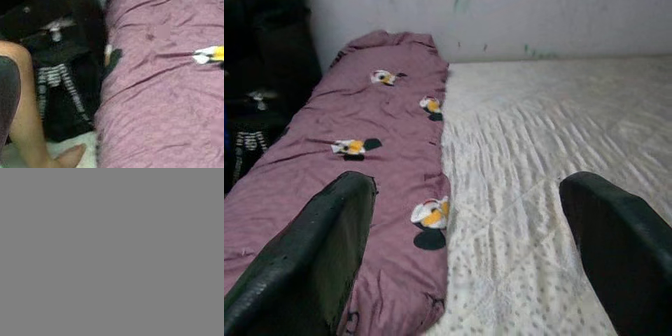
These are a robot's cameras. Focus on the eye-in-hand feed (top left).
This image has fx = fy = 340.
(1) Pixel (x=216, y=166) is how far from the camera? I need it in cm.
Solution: 53.4 centimetres or so.
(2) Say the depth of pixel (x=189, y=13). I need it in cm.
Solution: Looks like 93.1 centimetres.
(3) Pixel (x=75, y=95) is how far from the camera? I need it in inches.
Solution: I'd estimate 47.2 inches.
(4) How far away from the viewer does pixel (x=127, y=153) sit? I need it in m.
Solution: Depth: 0.622 metres.
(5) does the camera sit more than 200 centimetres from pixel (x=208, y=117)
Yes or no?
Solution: no
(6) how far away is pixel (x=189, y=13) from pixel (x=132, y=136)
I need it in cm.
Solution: The distance is about 44.0 centimetres.
